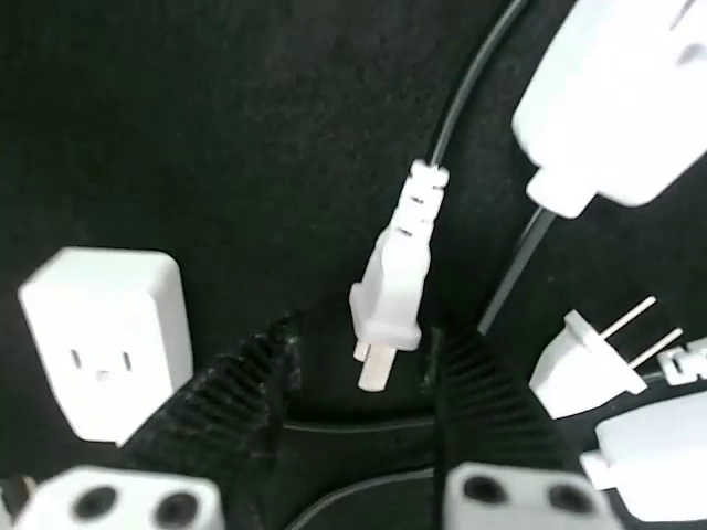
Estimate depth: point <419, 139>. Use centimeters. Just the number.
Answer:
10.8
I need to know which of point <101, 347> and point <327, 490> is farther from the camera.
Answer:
point <327, 490>
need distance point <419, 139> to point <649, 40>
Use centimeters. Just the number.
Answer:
4.4
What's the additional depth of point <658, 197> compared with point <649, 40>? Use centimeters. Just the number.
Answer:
3.2
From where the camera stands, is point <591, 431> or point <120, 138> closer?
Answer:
point <120, 138>
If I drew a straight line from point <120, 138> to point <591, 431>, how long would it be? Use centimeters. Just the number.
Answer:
14.7
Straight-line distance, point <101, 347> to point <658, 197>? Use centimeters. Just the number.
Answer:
13.0
